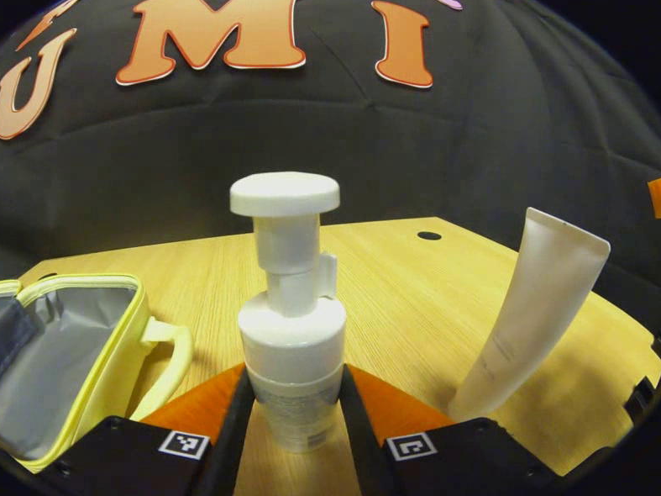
<question>Compare the depth of the pump bottle near (289, 347) and point (317, 138). Which is farther?</question>
<answer>Looks like point (317, 138).</answer>
<question>Check whether point (138, 363) lies at a greater depth than point (253, 168).</question>
<answer>Nope</answer>
<question>What depth does the camera see point (464, 406) at? No need to be exact.</question>
<answer>About 15 centimeters.</answer>
<question>please estimate depth for point (244, 137)
No need to be exact.</question>
<answer>I'd say 47 centimeters.</answer>
<question>Please compute the straight-line distance between the pump bottle near (289, 347) and point (138, 363). No need to be exact.</question>
<answer>Roughly 21 centimeters.</answer>
<question>From the camera's point of view, which is nearer: point (132, 350) or point (299, 147)?</question>
<answer>Looks like point (132, 350).</answer>
<question>I'm wondering how far point (244, 137) is from point (132, 350). No need to be exact.</question>
<answer>It comes to 46 centimeters.</answer>
